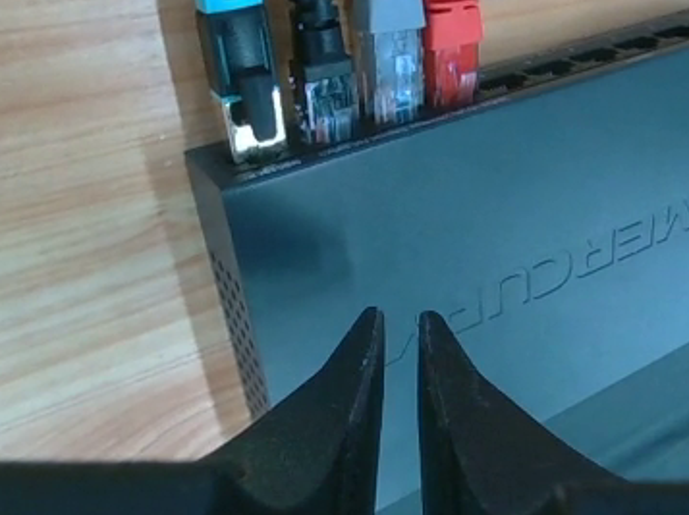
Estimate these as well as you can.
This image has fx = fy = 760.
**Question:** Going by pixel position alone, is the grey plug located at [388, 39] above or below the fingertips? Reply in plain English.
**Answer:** In the picture, the grey plug located at [388, 39] is above the fingertips.

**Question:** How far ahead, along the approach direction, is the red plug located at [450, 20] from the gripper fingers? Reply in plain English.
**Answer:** Approximately 5.5 centimetres.

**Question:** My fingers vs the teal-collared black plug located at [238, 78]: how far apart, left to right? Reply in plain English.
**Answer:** That's 2.9 centimetres left.

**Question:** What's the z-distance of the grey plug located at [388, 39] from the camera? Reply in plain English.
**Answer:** Depth: 15.5 centimetres.

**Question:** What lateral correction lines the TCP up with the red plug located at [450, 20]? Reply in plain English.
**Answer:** 1.0 centimetres right to line up with the red plug located at [450, 20].

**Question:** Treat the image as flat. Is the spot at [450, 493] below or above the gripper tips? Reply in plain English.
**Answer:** The spot at [450, 493] appears below the gripper tips in the image.

